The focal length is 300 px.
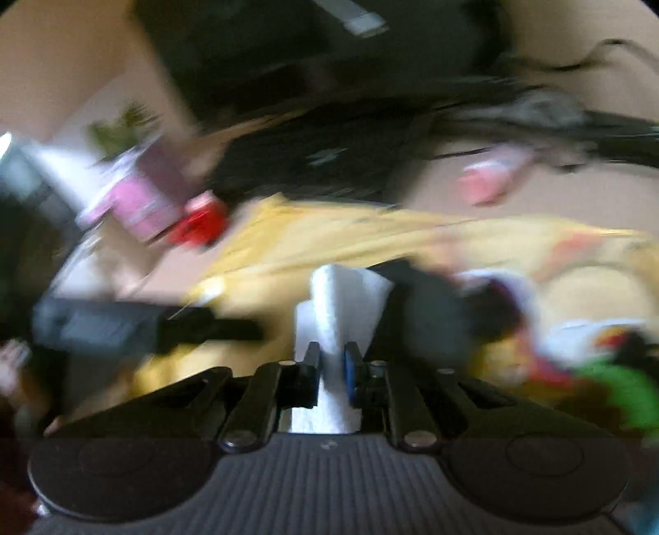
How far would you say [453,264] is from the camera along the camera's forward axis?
223mm

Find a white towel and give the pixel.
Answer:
(342,296)

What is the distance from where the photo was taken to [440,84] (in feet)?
0.712

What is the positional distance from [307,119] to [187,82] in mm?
335

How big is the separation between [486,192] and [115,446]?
27.5 cm

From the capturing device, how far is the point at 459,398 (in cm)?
7.0

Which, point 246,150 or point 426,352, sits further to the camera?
point 246,150

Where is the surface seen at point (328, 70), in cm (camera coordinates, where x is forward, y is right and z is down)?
(29.2, -0.2, -23.4)

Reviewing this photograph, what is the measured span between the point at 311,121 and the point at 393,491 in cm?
43.9

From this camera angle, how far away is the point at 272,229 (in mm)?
371

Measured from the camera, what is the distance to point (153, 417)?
0.184ft

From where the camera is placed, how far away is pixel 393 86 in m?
0.255

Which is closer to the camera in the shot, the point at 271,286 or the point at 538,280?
the point at 538,280

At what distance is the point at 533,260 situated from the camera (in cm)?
19.1

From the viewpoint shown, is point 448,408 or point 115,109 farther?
point 115,109

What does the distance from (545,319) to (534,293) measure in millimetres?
22

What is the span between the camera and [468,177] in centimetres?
23.5

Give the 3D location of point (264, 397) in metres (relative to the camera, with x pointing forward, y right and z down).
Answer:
(0.073, -0.017, 0.030)
